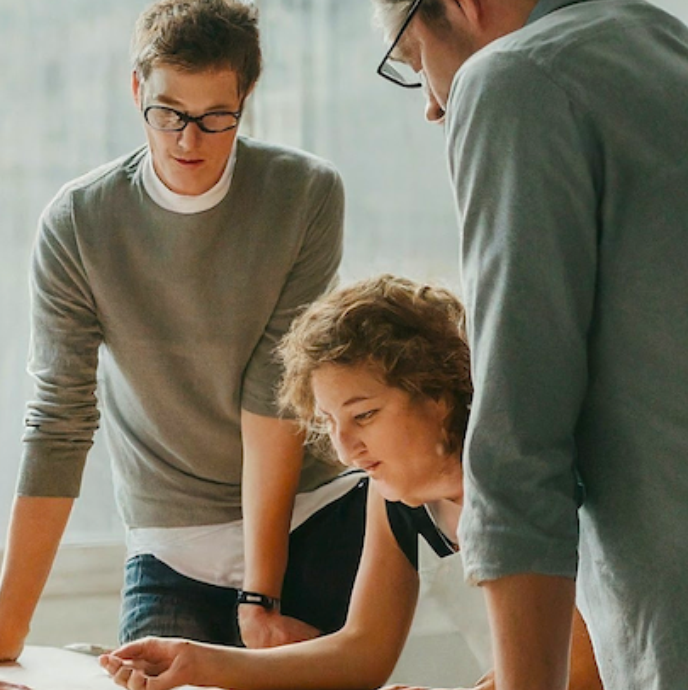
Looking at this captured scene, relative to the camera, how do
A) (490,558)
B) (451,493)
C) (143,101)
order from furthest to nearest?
(143,101)
(451,493)
(490,558)

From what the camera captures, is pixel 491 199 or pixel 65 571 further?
pixel 65 571

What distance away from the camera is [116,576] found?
3819mm

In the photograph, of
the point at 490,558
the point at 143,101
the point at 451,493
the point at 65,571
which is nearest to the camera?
the point at 490,558

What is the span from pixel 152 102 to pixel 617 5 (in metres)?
1.23

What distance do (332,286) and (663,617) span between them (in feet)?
5.10

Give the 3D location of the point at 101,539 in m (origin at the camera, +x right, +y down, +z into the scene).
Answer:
(-0.63, 0.50, 3.83)

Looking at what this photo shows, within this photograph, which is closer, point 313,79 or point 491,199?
point 491,199

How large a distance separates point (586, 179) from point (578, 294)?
9 centimetres

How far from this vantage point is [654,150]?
1.19m

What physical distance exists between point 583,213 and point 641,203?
5cm

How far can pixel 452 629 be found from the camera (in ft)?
13.4

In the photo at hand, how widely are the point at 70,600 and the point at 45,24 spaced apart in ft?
4.74

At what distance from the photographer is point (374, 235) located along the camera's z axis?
13.9ft

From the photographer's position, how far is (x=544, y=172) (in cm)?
118

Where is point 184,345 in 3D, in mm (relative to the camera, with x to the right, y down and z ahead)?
(-273, 1, 2555)

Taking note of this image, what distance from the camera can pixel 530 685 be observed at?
3.84 ft

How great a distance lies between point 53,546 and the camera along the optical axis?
8.23 ft

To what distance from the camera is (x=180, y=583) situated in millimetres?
2562

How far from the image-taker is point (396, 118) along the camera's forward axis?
167 inches

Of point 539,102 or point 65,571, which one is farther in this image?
point 65,571

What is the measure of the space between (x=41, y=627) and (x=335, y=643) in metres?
1.77

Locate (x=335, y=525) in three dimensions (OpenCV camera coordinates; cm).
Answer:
(-1, 30, 250)
